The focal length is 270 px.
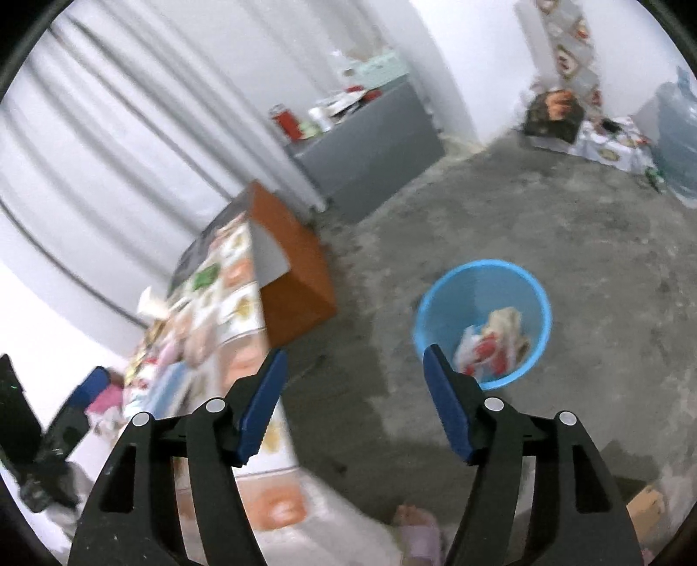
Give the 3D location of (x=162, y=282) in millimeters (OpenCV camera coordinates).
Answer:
(-974, -8, 1093)

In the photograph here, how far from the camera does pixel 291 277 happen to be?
2.468 ft

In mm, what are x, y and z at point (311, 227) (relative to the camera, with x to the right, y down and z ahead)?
(-232, -284, 1331)

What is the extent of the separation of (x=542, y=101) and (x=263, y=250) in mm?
1092

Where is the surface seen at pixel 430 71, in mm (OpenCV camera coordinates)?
(287, -829, 774)

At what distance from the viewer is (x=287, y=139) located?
40.22 inches

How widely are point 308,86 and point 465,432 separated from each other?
1.272 meters

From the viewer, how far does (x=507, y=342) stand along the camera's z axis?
535 mm

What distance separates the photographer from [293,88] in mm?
908

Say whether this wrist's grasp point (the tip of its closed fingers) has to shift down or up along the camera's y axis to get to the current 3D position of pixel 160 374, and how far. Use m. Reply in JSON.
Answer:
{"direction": "down", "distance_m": 0.112}

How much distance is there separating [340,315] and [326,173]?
506mm

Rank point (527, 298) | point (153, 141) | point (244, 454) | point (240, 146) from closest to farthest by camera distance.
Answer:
point (244, 454), point (527, 298), point (153, 141), point (240, 146)

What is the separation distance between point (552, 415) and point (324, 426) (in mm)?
627

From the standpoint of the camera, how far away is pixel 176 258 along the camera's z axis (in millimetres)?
1066

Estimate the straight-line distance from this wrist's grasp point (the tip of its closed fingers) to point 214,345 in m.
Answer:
0.313

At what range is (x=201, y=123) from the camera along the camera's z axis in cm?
77.6

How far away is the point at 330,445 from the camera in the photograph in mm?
679

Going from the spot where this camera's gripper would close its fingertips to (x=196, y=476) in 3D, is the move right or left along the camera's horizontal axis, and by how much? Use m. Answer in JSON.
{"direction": "left", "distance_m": 0.042}

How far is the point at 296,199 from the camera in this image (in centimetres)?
118.7

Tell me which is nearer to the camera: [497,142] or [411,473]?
[411,473]

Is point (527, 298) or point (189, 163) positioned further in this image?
point (189, 163)

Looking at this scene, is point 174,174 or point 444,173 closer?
point 174,174

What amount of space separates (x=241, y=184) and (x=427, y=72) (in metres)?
0.897

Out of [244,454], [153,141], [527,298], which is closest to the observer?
[244,454]

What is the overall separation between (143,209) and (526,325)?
55.79 inches

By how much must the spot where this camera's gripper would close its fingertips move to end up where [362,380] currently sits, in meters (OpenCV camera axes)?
(0.015, 0.245, 0.620)

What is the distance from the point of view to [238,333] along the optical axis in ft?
1.150
